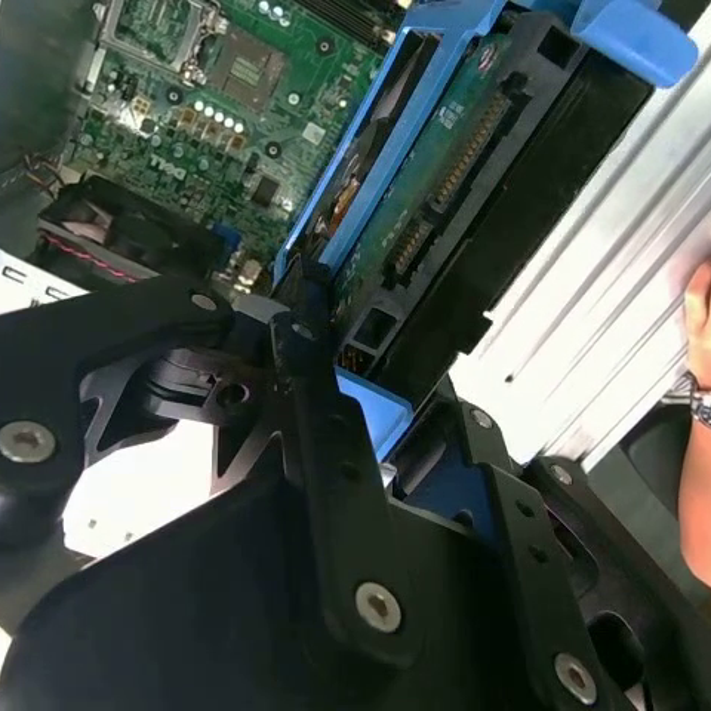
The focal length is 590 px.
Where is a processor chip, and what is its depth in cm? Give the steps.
Position in the image: (246, 70)
Endpoints: (219, 53), (275, 87)
Apparent size = √((275 − 219)² + (87 − 53)²) = 66 px
True size ≈ 4.1 cm
Depth = focal length × true size / apparent size = 590 × 4.1 / 66 = 36.7 cm
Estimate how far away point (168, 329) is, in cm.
10.3
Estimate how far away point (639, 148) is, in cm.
43.2
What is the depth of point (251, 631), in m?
0.065
